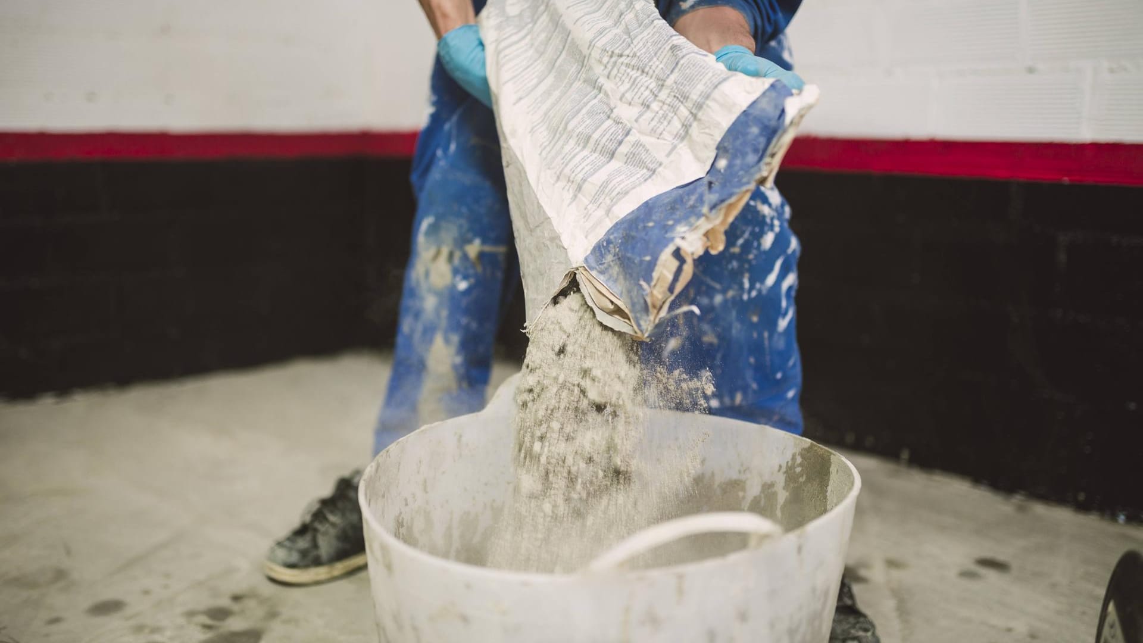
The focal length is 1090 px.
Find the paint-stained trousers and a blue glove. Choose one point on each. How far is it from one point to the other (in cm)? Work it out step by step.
Paint-stained trousers: pixel (490, 277), depth ≈ 150.4 cm
Blue glove: pixel (756, 65), depth ≈ 101.4 cm
Gap in the image plane ≈ 33.3 cm
Depth gap = 150.4 − 101.4 = 49.0 cm
Straight-line distance = √(gap in the image plane² + depth gap²) = √(33.3² + 49.0²) = 59.2 cm
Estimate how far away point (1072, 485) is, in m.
1.702
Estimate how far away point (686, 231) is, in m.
0.964
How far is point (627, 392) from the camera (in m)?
1.058
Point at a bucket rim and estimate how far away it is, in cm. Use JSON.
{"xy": [581, 574], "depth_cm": 83.4}
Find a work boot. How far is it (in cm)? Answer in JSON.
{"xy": [321, 540], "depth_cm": 151.7}
